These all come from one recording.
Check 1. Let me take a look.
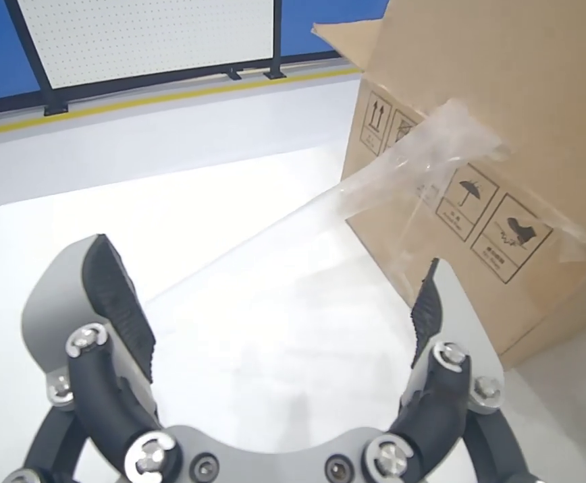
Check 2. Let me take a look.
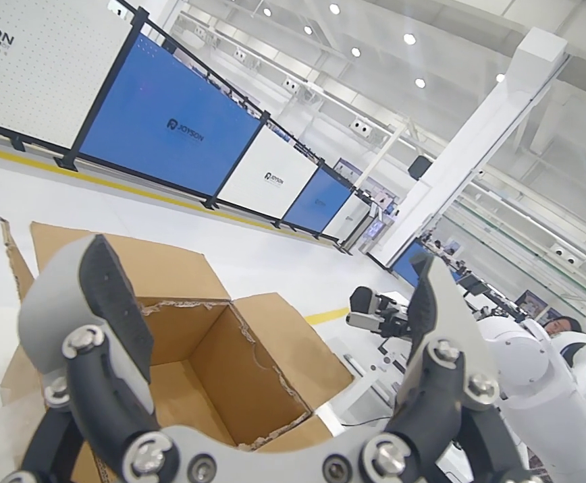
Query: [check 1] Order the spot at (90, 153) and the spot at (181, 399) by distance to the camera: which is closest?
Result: spot at (181, 399)
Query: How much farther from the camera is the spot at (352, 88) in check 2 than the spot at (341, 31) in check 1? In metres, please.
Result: 9.399
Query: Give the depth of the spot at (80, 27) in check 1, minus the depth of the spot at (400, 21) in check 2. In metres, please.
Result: -6.785
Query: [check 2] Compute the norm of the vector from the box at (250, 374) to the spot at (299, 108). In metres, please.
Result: 10.040
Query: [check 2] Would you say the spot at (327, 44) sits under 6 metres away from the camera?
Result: no
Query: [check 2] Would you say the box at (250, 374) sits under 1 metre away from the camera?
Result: yes
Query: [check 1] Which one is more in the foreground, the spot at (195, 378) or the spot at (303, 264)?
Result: spot at (195, 378)
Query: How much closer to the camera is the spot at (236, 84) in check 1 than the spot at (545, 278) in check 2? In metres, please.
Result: 6.606
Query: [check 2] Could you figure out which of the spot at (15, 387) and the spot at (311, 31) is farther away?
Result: spot at (311, 31)
